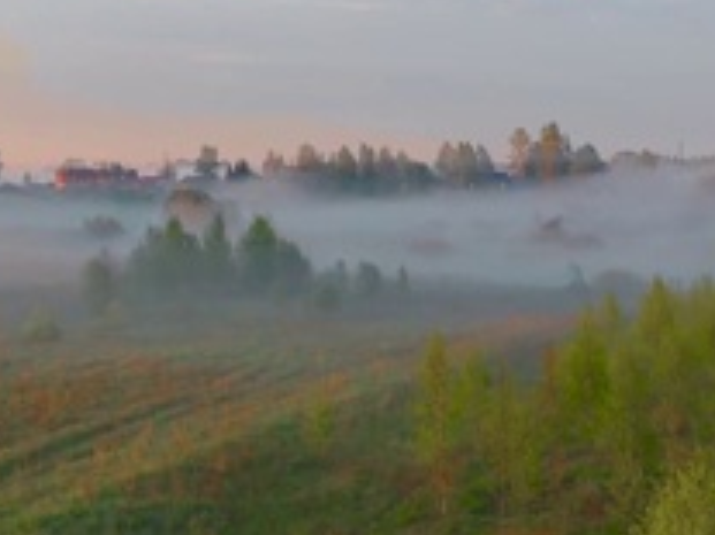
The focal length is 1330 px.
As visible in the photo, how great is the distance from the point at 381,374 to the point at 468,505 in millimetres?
28374

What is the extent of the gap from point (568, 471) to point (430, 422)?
5.03 metres

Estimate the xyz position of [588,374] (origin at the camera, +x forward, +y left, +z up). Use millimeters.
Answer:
(46898, -8249, -3837)

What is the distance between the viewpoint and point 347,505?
43222 mm

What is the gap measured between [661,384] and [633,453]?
16.1ft

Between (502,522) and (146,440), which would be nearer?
(502,522)

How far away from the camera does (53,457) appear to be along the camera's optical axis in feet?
180

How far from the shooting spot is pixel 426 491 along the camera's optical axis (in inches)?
1732

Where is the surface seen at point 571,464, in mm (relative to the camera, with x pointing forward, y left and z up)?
(46661, -7575, -6945)

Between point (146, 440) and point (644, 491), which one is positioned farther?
point (146, 440)

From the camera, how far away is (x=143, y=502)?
143 ft

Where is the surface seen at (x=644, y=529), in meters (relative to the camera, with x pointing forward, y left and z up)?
(33.24, -7.24, -6.63)

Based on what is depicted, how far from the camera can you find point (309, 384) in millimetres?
70680

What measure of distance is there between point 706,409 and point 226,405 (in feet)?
85.0

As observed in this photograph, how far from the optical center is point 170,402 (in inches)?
2710

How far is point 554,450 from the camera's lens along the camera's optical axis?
48943mm

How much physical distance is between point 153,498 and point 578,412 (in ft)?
48.4

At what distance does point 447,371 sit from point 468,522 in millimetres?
7459

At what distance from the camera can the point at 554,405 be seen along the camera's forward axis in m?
47.4

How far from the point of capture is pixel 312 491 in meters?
45.1
